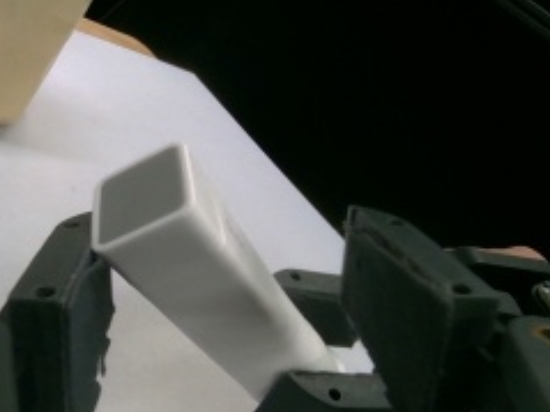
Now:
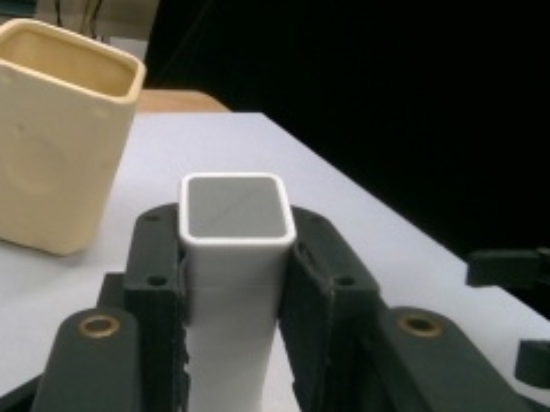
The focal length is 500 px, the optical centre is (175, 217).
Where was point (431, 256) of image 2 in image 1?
[325, 236]
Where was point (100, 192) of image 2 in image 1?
[44, 58]
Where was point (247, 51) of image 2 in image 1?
[181, 29]
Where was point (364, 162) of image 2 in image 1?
hidden
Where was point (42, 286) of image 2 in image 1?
out of view
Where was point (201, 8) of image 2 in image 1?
out of view
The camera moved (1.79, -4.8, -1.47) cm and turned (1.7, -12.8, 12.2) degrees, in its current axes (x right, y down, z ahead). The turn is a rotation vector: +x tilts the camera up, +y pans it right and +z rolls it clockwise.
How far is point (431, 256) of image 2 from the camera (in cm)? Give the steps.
In image 1: (325, 236)
Lens distortion: small
With the camera's turn undone = (325, 236) rotated by (-1.7, 12.8, -12.2) degrees = (460, 205)
Shift in y = 205 - 256 = -51 px
Pixels from centre = 205 - 217 = -12 px
Depth = (focal length · move down - pixels from centre · move ahead) / shift = (500 · (-4.8) - (-12) · (-1.47)) / (-51) = (-2400 - 17.64) / (-51) = -2417.64 / (-51) = 47.4 cm
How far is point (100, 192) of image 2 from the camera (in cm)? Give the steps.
In image 1: (44, 58)
Lens distortion: small
With the camera's turn undone = (44, 58) rotated by (-1.7, 12.8, -12.2) degrees = (131, 98)
Shift in y = 98 - 192 = -94 px
Pixels from centre = 98 - 217 = -119 px
Depth = (focal length · move down - pixels from centre · move ahead) / shift = (500 · (-4.8) - (-119) · (-1.47)) / (-94) = (-2400 - 174.93) / (-94) = -2574.93 / (-94) = 27.4 cm
